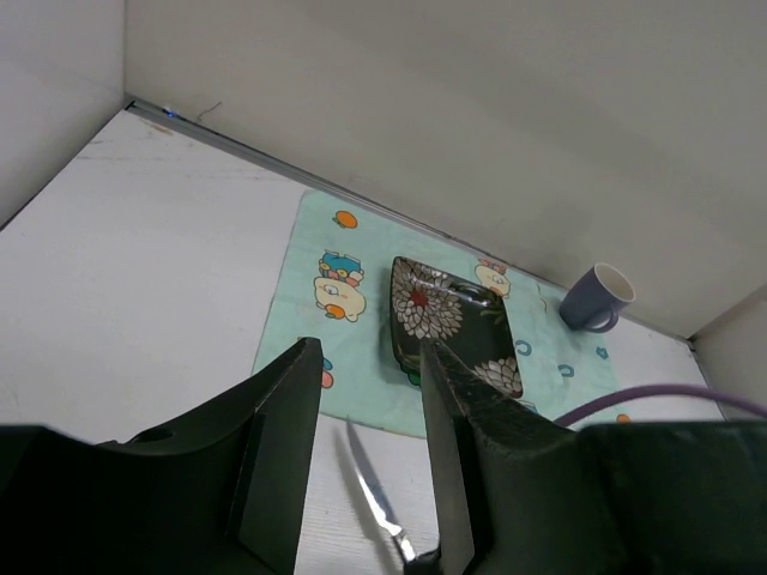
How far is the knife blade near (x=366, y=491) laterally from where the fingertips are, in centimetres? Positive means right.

-1.4

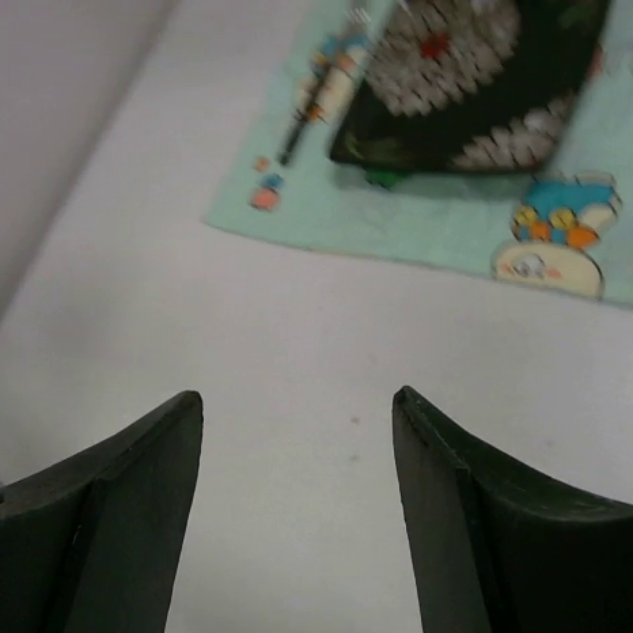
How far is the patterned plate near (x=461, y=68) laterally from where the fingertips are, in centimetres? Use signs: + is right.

12.9

